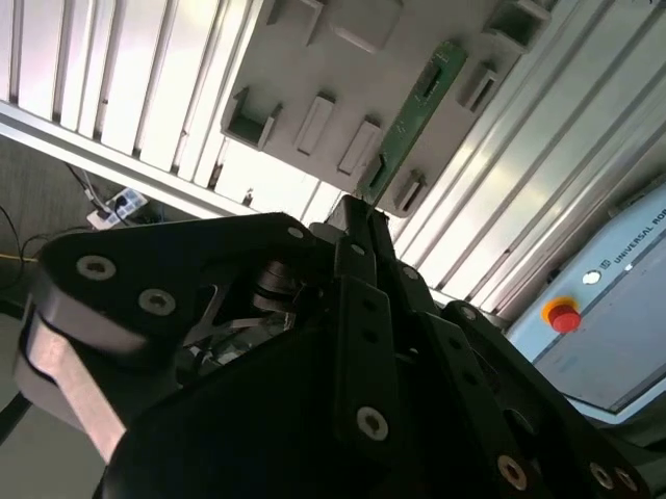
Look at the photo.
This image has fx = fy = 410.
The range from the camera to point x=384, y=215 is 16.7 cm.
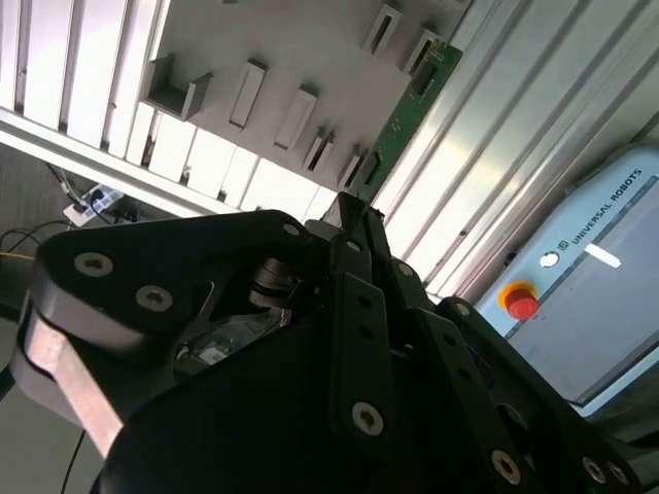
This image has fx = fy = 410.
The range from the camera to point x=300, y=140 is 36.6 cm.
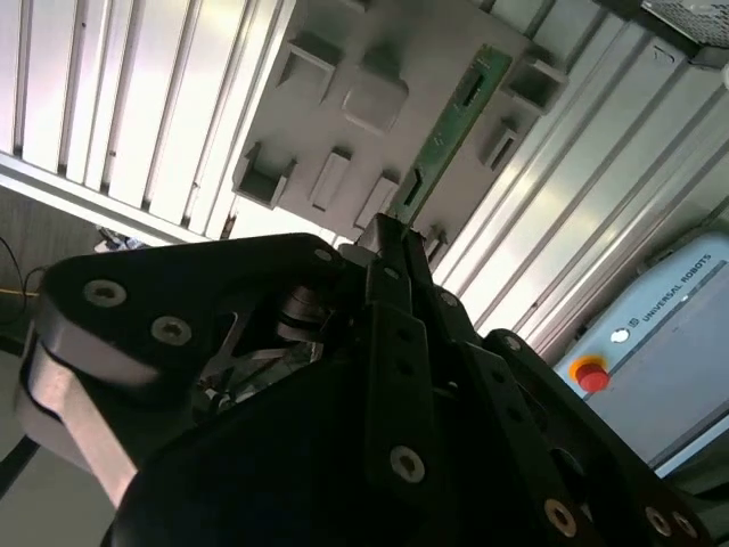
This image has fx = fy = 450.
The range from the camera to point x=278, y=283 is 10.4 cm.
